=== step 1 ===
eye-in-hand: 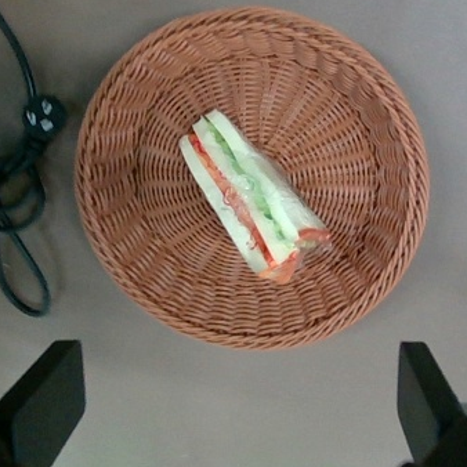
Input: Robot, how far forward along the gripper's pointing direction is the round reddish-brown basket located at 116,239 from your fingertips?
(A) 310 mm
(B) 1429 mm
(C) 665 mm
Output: A
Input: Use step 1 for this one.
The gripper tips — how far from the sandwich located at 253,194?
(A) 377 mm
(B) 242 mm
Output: B
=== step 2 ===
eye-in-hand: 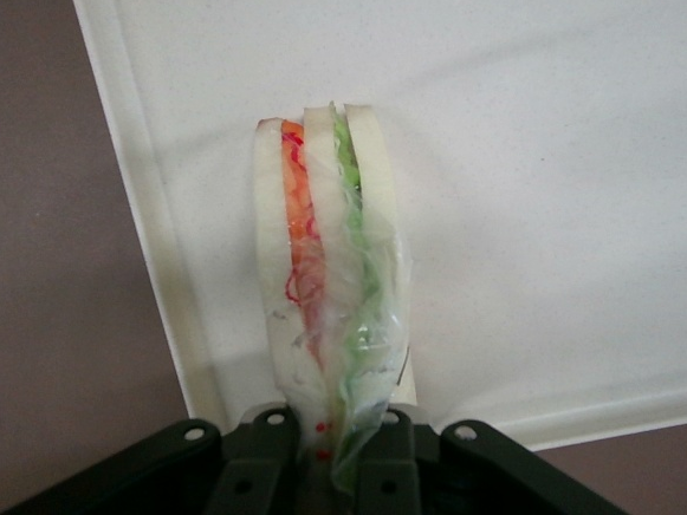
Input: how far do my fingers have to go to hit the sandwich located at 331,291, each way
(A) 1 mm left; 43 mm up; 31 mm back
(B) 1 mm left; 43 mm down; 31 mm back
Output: A
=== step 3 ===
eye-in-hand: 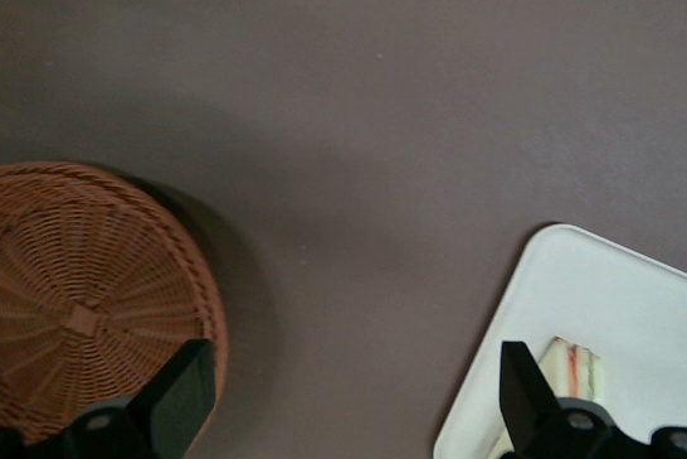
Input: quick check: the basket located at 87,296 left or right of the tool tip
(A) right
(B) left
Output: B
